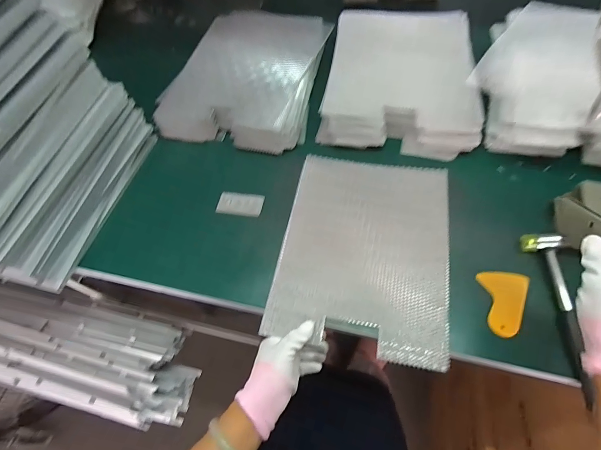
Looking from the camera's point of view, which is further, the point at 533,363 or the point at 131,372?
the point at 131,372

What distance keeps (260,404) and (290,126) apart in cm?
44.4

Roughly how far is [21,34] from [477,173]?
27.69 inches

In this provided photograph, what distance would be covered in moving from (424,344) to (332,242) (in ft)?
0.645

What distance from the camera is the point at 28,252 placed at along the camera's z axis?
1.495 ft

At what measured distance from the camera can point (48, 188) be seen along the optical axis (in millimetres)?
479

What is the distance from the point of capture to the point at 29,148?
17.67 inches

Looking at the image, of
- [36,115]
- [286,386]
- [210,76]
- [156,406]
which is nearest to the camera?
[286,386]

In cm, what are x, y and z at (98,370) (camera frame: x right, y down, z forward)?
(-34.7, 25.1, 55.9)

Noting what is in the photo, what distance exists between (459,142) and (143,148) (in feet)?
1.908

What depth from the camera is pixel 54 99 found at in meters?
0.476

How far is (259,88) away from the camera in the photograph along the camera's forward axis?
2.066 ft

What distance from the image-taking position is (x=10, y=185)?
0.431 meters

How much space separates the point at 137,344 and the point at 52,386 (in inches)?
5.84

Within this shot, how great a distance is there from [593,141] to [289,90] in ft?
1.716

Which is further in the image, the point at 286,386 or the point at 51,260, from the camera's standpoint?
the point at 51,260

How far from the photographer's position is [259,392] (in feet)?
1.236

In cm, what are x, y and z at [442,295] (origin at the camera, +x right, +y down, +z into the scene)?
(19.9, 9.9, 45.5)

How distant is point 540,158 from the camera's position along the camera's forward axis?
0.576 meters

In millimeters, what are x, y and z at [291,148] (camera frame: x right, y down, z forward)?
(-17, -144, 624)

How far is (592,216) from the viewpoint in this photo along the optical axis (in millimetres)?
324

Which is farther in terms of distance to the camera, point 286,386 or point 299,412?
point 299,412

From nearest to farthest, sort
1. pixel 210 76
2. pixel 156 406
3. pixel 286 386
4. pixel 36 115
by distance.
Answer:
pixel 286 386, pixel 36 115, pixel 156 406, pixel 210 76
